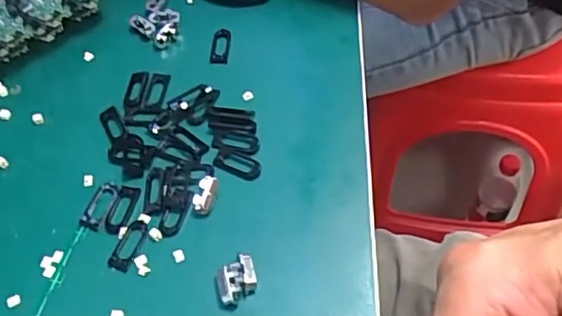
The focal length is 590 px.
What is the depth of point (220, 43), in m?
0.384
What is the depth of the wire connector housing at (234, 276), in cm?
29.2
